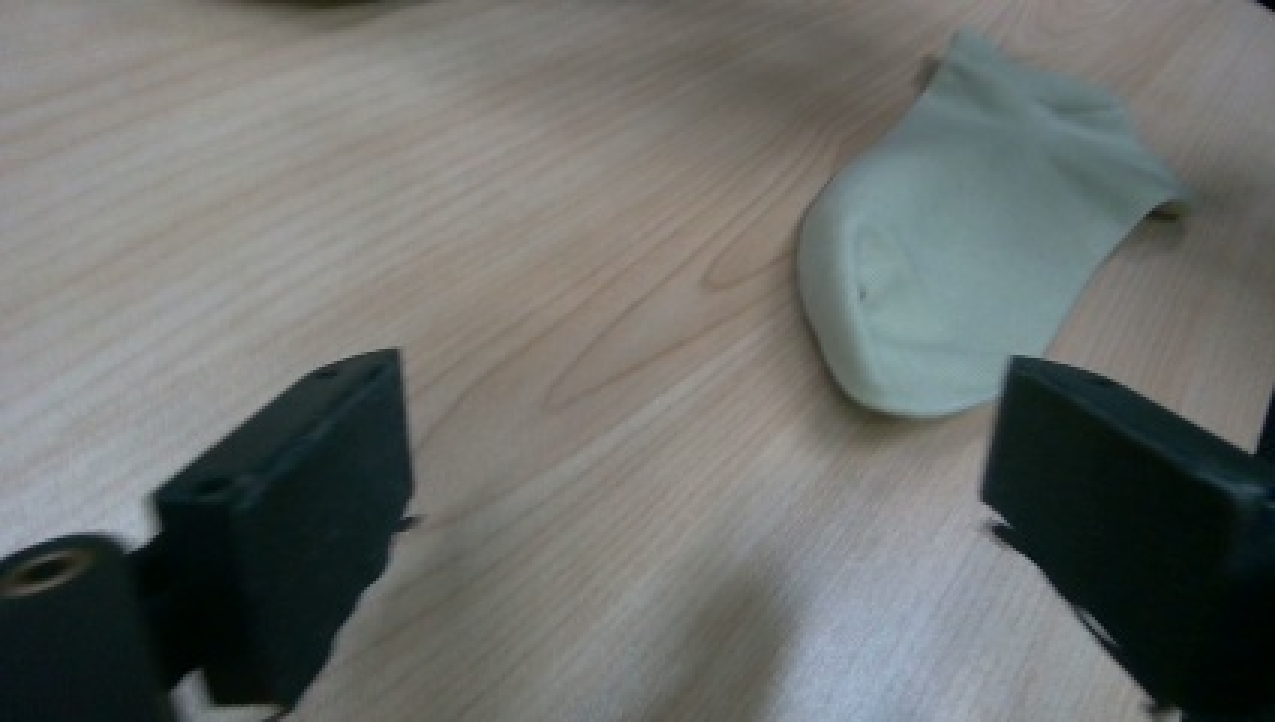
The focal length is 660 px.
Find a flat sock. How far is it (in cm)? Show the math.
Pixel: (975, 284)
Edge pixels: (877, 146), (1060, 325)
Size in the image = √((1060 − 877)² + (325 − 146)²) = 256 px
True size ≈ 7.3 cm
Depth = focal length × true size / size in the image = 660 × 7.3 / 256 = 18.8 cm
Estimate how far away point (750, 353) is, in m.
0.146
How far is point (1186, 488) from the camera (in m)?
0.061
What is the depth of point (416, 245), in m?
0.141
